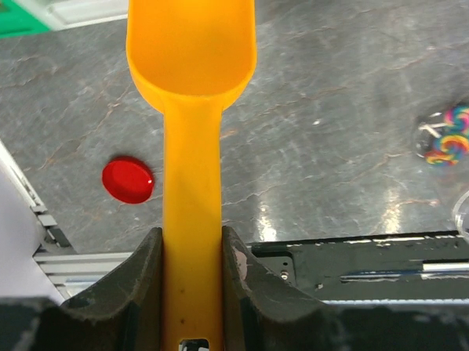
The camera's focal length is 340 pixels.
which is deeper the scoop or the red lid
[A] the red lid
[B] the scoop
[A] the red lid
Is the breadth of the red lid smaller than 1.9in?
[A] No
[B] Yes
[A] No
